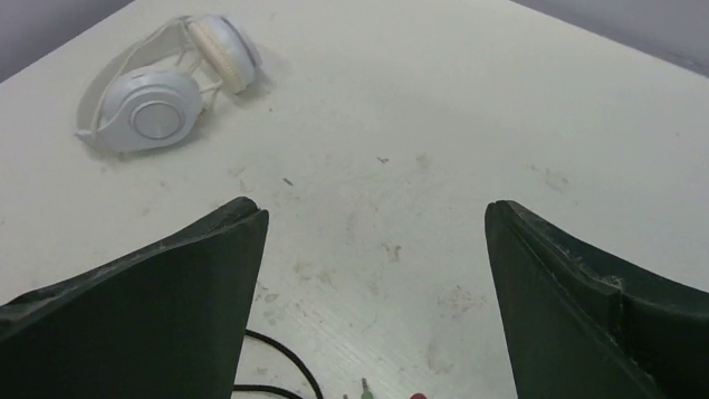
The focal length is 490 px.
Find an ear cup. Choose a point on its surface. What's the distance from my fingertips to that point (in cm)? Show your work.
Where the fingertips would meet: at (374, 208), depth: about 14.9 cm
Ear cup: at (224, 49), depth: about 48.6 cm
Forward = object depth - fingertip depth = 48.6 - 14.9 = 33.7 cm
Right of the fingertips: about -15.7 cm
Down from the fingertips: about -11.8 cm
Total distance = sqrt(forward^2 + right^2 + down^2) = sqrt(33.7^2 + (-15.7)^2 + (-11.8)^2) = 39.0 cm
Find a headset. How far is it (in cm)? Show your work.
Location: (142, 105)
Edge pixels: (90, 145), (236, 28)
Apparent size = sqrt((236 - 90)^2 + (145 - 28)^2) = 187 px
Real size: about 18.3 cm
Depth = focal length * real size / apparent size = 490 * 18.3 / 187 = 48.0 cm
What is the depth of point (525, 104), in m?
0.494
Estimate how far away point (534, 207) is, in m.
0.423
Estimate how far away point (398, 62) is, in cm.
54.7
